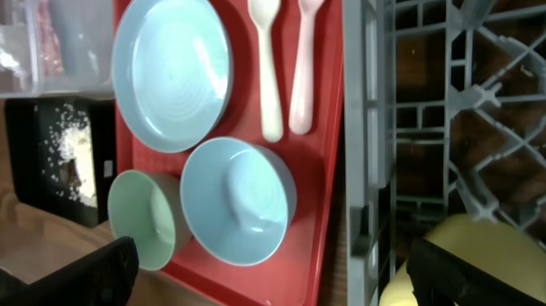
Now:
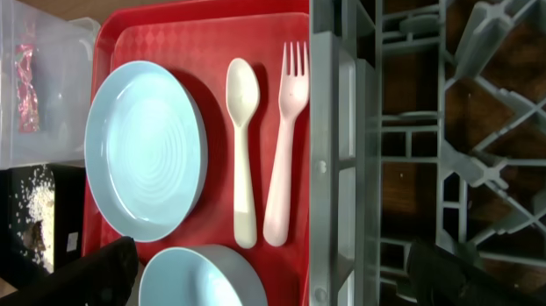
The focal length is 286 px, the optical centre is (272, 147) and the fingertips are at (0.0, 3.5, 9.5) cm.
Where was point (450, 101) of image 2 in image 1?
out of view
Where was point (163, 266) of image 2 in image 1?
[205, 158]
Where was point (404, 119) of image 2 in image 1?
out of view
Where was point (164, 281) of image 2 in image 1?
[203, 175]
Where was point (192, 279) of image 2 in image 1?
[226, 173]
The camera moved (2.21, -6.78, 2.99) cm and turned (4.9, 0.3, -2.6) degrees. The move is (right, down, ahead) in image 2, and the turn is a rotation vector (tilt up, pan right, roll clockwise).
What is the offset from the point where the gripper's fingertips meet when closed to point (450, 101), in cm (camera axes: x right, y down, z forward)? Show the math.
In image 1: out of view, so can't triangulate
Depth: about 16.7 cm
Right of the camera = (x - centre x) * depth / focal length = (450 - 272) * 16.7 / 286 = 10.4 cm
Down from the camera = (y - centre y) * depth / focal length = (101 - 147) * 16.7 / 286 = -2.7 cm
From the fingertips = (right, down, depth) - fingertips = (10.4, -2.7, 16.7) - (0.0, 3.5, 9.5) = (10.4, -6.2, 7.2) cm
If I closed now, would that point be between the fingertips? no
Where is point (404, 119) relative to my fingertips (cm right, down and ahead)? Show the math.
In image 1: out of view, so can't triangulate
Depth: about 17.3 cm
Right of the camera = (x - centre x) * depth / focal length = (404 - 272) * 17.3 / 286 = 8.0 cm
Down from the camera = (y - centre y) * depth / focal length = (119 - 147) * 17.3 / 286 = -1.7 cm
From the fingertips = (right, down, depth) - fingertips = (8.0, -1.7, 17.3) - (0.0, 3.5, 9.5) = (8.0, -5.2, 7.8) cm
If I closed now, would that point be between the fingertips? no
